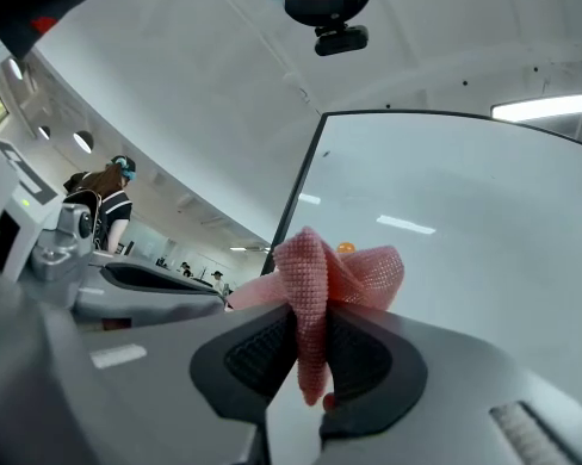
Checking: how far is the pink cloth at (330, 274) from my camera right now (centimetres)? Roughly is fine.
11 cm.

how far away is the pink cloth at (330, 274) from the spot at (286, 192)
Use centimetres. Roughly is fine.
375 cm.

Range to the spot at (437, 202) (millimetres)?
265 mm.

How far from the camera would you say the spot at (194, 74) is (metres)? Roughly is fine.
1.94 m.

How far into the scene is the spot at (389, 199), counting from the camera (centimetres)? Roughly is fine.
30 cm.

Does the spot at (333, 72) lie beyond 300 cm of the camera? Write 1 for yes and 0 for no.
0

